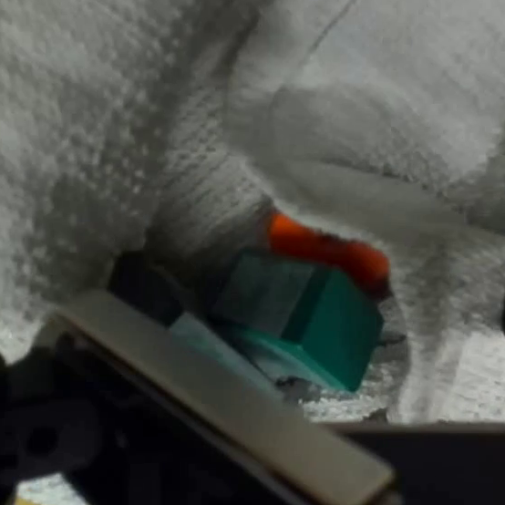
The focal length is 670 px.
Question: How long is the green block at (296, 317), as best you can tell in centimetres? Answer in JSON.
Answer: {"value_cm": 4.4}

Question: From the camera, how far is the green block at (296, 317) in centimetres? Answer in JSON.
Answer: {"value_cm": 16.4}

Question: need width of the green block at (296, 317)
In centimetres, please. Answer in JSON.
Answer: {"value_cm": 3.1}

